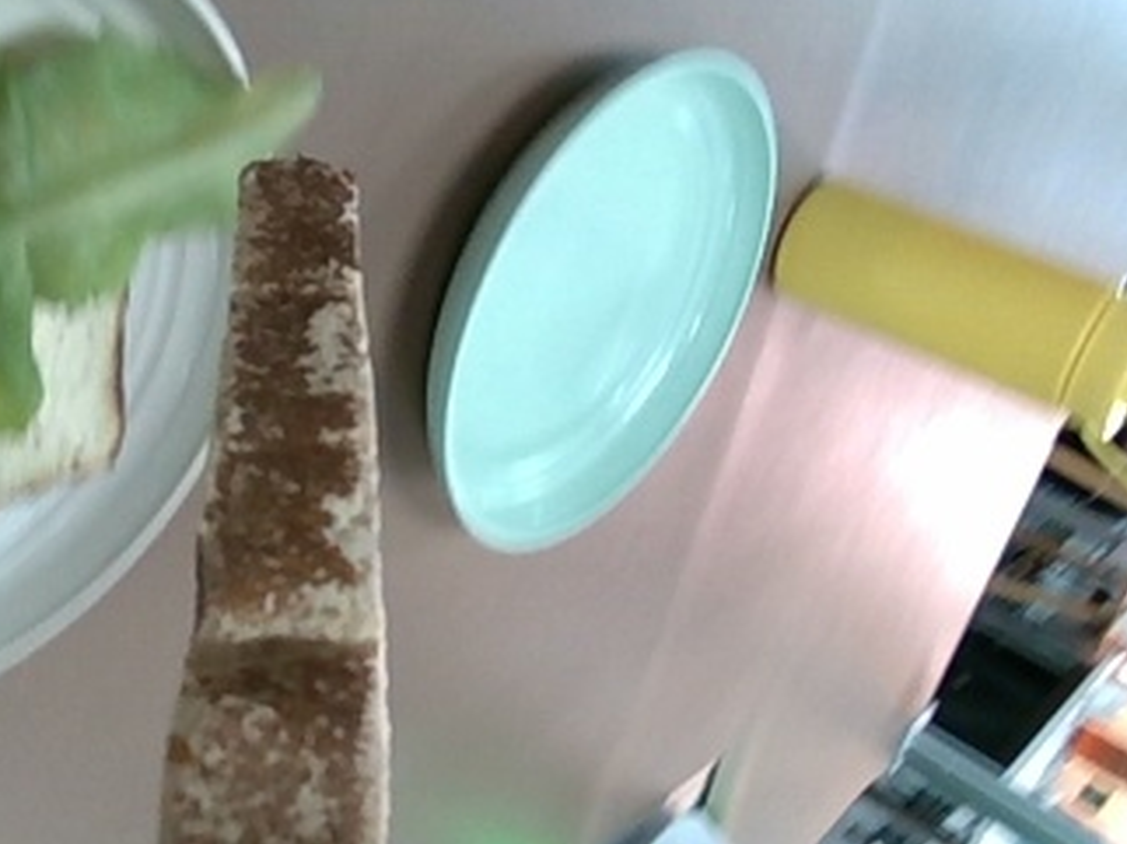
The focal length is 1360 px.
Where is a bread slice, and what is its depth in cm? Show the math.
Pixel: (274, 786)
Endpoints: (181, 692), (384, 703)
Span in the image = √((384 − 181)² + (703 − 692)²) = 203 px
True span ≈ 1.7 cm
Depth = focal length × true span ÷ span in the image = 1360 × 1.7 ÷ 203 = 11.4 cm
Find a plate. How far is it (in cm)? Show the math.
Pixel: (593, 309)
Endpoints: (468, 526), (728, 57)
Span in the image = √((728 − 468)² + (526 − 57)²) = 536 px
True span ≈ 19.6 cm
Depth = focal length × true span ÷ span in the image = 1360 × 19.6 ÷ 536 = 49.7 cm
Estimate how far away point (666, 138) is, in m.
0.515
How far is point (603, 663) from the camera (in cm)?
73.4
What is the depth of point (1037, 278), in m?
0.587
